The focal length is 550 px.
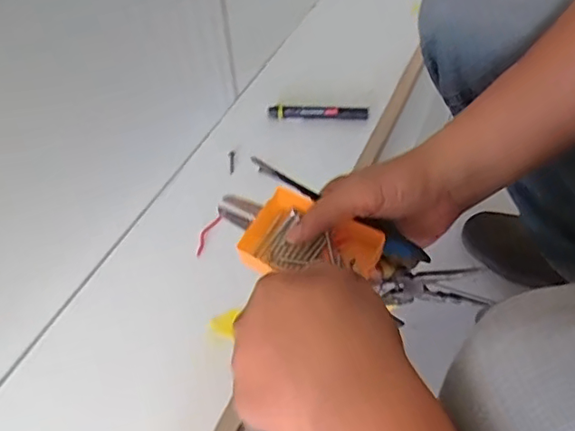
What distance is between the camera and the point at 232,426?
18.28 inches

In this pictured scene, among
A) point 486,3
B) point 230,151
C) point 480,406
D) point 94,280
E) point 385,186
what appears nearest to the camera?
point 480,406

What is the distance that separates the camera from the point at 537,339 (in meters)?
0.240

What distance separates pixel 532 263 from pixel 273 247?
426mm

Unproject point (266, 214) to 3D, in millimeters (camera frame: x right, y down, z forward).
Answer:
(-16, -1, 416)

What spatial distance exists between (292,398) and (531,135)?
0.263 meters

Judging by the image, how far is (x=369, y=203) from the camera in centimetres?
39.1

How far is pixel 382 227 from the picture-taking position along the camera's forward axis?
41.2cm

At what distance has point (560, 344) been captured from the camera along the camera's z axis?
0.234 metres

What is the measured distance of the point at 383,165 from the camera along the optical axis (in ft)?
1.362

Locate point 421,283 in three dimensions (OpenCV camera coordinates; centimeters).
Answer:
(10.5, 5.4, 43.1)

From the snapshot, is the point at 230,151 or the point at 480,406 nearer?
the point at 480,406

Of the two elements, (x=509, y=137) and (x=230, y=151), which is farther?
(x=230, y=151)

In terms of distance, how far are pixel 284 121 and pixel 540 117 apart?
1.153ft

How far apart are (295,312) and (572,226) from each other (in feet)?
1.554

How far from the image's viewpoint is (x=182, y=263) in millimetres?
600

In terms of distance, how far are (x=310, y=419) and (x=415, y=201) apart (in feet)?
0.620

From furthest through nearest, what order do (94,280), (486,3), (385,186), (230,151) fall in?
1. (230,151)
2. (94,280)
3. (486,3)
4. (385,186)

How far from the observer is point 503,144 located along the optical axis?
0.405m

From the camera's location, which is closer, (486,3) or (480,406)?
(480,406)

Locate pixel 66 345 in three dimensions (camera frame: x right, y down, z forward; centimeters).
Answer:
(-20.9, 12.3, 52.0)

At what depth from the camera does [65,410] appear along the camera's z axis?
492 millimetres

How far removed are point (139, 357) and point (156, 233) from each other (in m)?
0.135
